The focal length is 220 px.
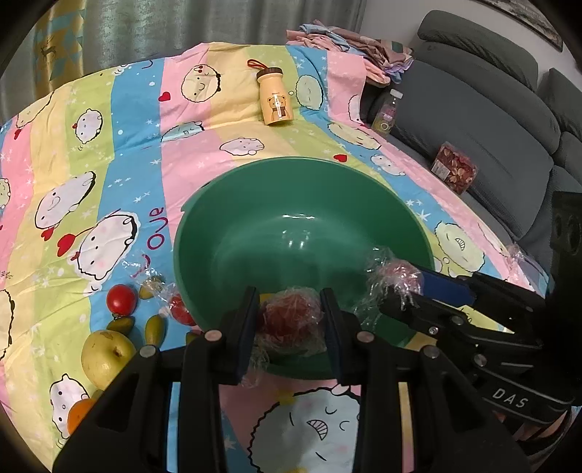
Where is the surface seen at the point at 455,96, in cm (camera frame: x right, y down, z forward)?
(54.1, -46.8, 47.6)

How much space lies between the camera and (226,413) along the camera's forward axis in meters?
0.128

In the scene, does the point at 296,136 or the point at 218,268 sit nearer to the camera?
the point at 218,268

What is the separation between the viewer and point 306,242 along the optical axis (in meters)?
0.251

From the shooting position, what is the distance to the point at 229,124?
1.501ft

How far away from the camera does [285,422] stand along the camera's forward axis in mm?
128

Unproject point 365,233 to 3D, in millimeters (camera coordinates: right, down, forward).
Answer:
(84, -5, 247)

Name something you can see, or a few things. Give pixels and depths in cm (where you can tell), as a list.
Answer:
- striped cartoon bedsheet [109,146]
- red tomato [122,300]: 15.8 cm
- yellow bottle [275,98]: 42.1 cm
- yellow-green apple [107,353]
- clear bottle [386,113]
- green bowl [291,175]: 23.6 cm

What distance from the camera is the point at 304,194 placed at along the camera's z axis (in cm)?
24.9

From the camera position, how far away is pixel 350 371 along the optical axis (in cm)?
6.5

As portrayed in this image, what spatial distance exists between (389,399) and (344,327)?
0.040 m

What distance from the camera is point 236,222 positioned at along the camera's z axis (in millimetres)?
229

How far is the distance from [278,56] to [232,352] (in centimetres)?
63.9

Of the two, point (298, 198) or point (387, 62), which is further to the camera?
point (387, 62)

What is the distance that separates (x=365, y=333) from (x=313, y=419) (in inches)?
4.75

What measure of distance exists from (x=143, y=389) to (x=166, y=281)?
0.177 meters

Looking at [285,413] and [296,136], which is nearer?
[285,413]

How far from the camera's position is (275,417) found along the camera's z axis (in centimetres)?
13.0
